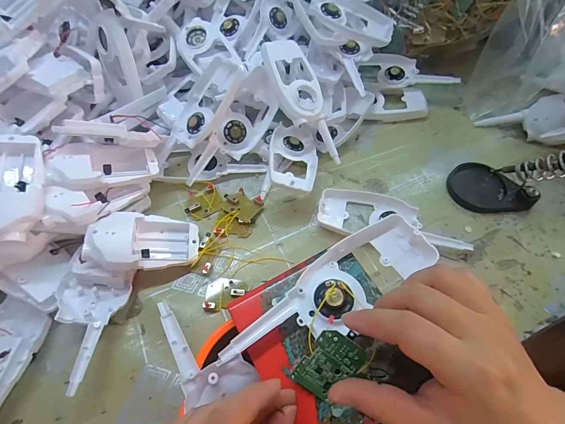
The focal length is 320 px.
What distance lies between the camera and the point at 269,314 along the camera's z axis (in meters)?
0.233

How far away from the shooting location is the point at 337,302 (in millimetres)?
230

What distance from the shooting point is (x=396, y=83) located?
1.535 ft

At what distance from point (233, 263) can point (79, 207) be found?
6.38 inches

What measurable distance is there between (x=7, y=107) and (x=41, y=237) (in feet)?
0.531

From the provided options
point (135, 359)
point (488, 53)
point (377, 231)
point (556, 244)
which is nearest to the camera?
point (377, 231)

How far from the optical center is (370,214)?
0.384m

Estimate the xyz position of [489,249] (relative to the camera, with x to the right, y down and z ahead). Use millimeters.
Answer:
(229, 42, 360)

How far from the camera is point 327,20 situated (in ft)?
1.351

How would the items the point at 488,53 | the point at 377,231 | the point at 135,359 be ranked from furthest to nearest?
1. the point at 488,53
2. the point at 135,359
3. the point at 377,231

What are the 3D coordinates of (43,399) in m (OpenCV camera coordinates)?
(-0.220, 0.172, 0.298)

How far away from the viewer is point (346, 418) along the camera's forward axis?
0.681ft

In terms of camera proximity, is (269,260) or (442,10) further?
(442,10)

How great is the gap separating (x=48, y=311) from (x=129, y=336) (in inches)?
3.18

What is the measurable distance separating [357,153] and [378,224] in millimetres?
190

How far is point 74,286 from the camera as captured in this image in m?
0.329

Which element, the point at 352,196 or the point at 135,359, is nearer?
the point at 135,359

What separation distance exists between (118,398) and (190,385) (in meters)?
0.118

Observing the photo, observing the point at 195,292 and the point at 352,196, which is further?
the point at 352,196

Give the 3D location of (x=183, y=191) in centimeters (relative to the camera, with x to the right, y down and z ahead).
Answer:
(-12.4, -2.6, 40.8)

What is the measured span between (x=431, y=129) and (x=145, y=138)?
377 mm

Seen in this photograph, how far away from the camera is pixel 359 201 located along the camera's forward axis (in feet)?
1.281

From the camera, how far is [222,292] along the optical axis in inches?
13.37
